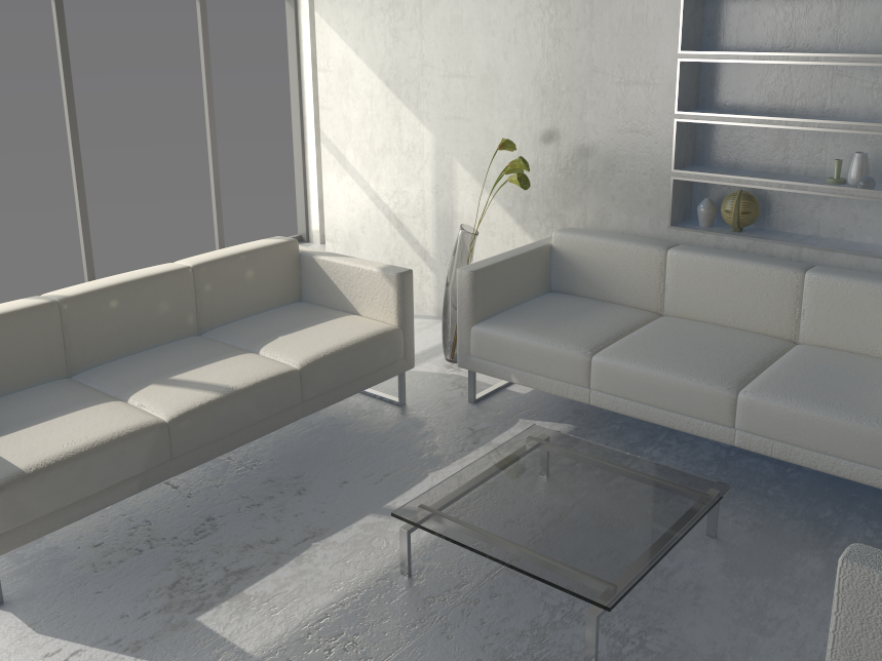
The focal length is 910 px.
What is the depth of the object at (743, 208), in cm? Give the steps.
Edge pixels: (723, 219), (756, 198)
Physical span ~ 16.8 cm
Apparent span = sqrt((756 - 723)**2 + (219 - 198)**2) = 39 px
Distance from the camera = focal length * physical span / apparent span = 910 * 16.8 / 39 = 392.0 cm
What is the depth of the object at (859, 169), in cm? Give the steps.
Edge pixels: (864, 151), (854, 186)
Physical span ~ 14.5 cm
Apparent span = sqrt((864 - 854)**2 + (186 - 151)**2) = 36 px
Distance from the camera = focal length * physical span / apparent span = 910 * 14.5 / 36 = 366.5 cm
